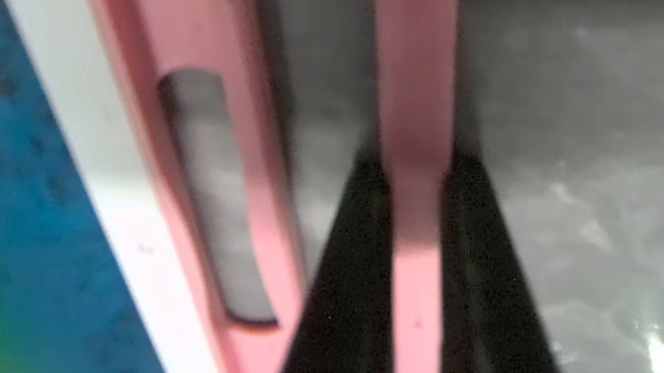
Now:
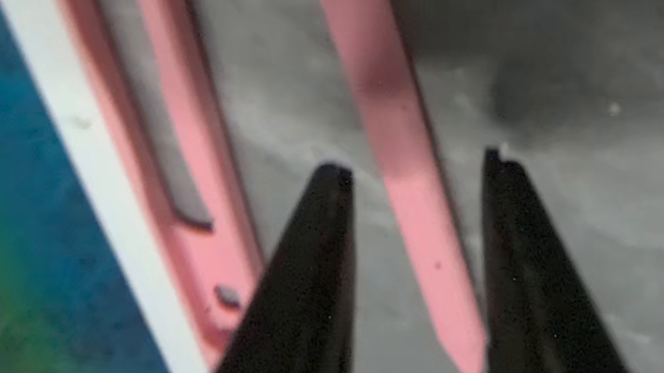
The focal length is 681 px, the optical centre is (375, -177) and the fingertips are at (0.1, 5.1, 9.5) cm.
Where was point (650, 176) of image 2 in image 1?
out of view
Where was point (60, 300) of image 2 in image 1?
out of view
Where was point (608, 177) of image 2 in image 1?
out of view
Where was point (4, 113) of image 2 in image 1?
[51, 245]
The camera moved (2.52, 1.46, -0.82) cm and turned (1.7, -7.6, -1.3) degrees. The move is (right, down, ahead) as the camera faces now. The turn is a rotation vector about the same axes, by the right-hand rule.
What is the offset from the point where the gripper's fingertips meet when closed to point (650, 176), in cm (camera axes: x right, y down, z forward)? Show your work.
Match in image 1: out of view, so can't triangulate
Depth by eye ≈ 10.2 cm
Right of the camera ≈ 4.1 cm
Down from the camera ≈ 4.9 cm
From the fingertips = (right, down, depth) - fingertips = (4.1, 4.9, 10.2) - (0.1, 5.1, 9.5) = (4.0, -0.2, 0.7) cm
Would the fingertips close on that exact spot? maybe
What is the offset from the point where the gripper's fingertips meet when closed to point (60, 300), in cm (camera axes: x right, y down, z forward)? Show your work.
Match in image 1: out of view, so can't triangulate
Depth by eye ≈ 13.5 cm
Right of the camera ≈ -6.3 cm
Down from the camera ≈ 8.9 cm
From the fingertips = (right, down, depth) - fingertips = (-6.3, 8.9, 13.5) - (0.1, 5.1, 9.5) = (-6.4, 3.8, 4.0) cm
Would the fingertips close on that exact spot? no
